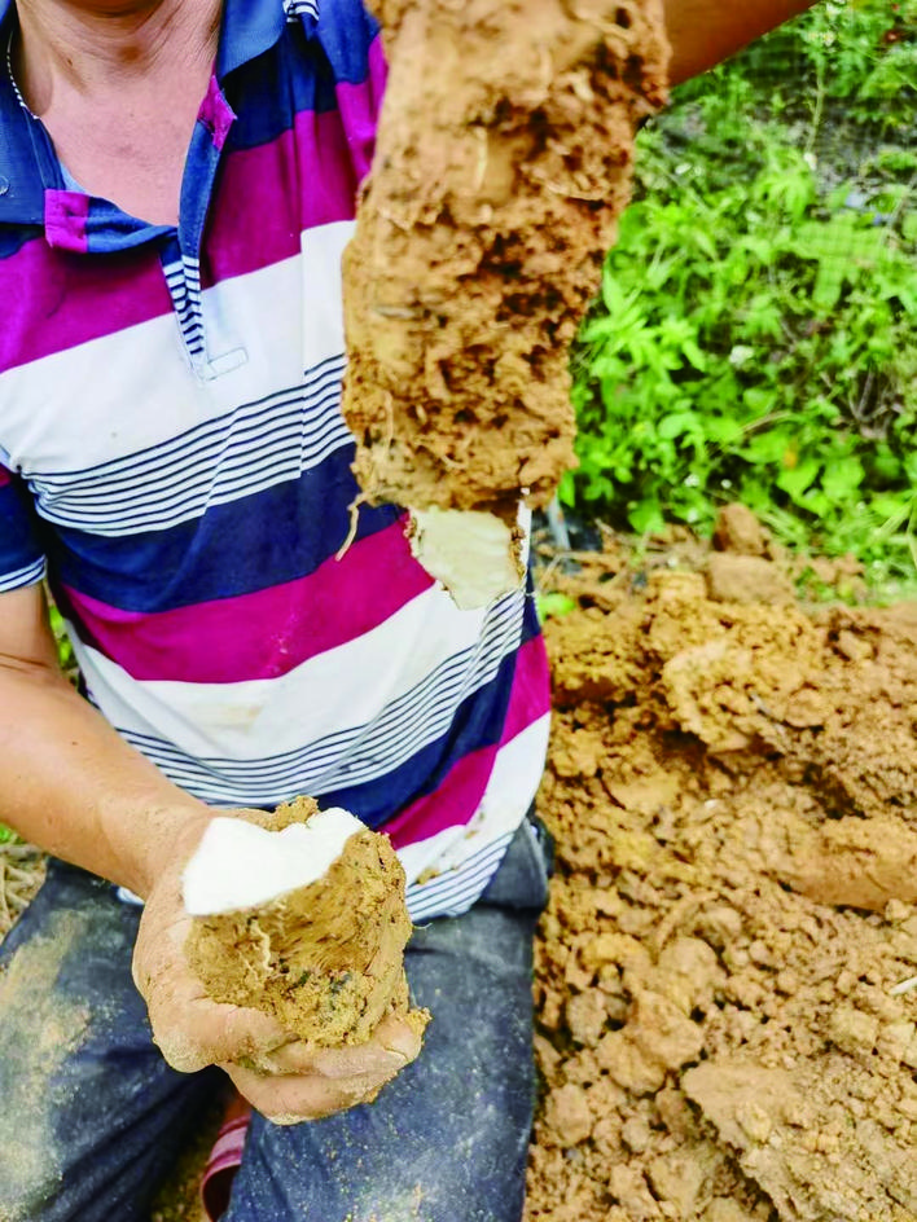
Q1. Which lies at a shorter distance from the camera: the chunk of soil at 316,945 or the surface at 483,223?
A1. Going with the surface at 483,223.

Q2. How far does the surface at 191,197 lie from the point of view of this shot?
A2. It's 927 mm away.

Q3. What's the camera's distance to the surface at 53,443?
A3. About 959 mm.

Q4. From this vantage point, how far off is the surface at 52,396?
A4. It's 944 mm away.

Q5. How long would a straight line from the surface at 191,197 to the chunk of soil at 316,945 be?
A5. About 457 mm apart.

